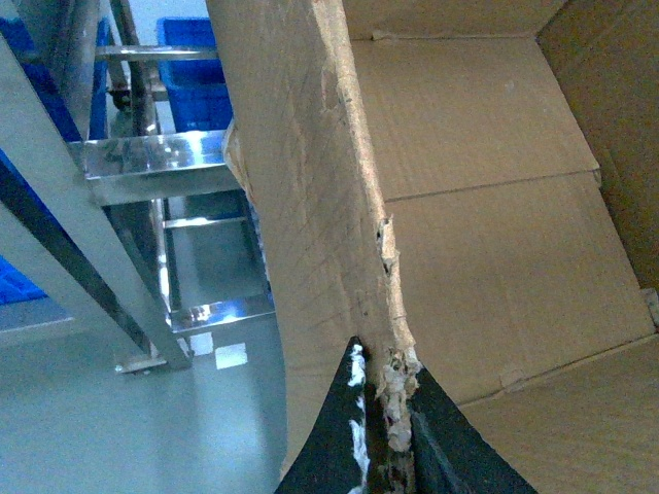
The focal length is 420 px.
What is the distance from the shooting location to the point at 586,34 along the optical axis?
13.45 inches

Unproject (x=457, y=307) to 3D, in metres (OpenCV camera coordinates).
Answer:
(0.081, 0.035, 0.287)

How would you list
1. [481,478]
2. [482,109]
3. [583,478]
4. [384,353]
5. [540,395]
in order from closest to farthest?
[481,478], [384,353], [583,478], [540,395], [482,109]

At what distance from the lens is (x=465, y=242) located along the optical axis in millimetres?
303

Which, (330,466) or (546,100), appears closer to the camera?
(330,466)

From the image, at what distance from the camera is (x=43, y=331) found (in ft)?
1.820

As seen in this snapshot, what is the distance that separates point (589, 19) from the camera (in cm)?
33.6

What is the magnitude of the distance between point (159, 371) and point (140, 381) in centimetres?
4.1

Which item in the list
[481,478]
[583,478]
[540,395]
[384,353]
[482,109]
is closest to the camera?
[481,478]

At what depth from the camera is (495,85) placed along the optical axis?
0.353 meters

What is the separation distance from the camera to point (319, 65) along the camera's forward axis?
0.309ft

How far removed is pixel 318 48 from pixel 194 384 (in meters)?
0.927

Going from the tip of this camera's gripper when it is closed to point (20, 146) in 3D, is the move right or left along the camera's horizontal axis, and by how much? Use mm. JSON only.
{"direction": "left", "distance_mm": 226}

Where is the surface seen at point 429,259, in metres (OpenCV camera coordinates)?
(0.063, 0.003, 0.291)

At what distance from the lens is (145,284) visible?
0.510 metres

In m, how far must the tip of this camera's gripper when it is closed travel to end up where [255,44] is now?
0.118

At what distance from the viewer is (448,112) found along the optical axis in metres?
0.333

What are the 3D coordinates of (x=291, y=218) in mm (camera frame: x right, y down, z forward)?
(-17, -13, 147)

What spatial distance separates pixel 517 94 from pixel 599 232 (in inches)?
5.36

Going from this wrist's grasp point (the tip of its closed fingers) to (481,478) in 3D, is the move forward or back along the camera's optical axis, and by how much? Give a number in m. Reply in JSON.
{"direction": "back", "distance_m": 0.039}

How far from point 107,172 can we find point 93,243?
10.4cm

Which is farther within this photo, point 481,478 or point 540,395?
point 540,395

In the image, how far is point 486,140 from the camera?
13.15 inches

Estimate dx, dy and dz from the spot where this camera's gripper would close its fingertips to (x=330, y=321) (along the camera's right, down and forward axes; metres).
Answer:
(-0.012, -0.003, 0.023)

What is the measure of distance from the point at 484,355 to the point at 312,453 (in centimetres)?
24.4

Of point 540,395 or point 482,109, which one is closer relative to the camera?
point 540,395
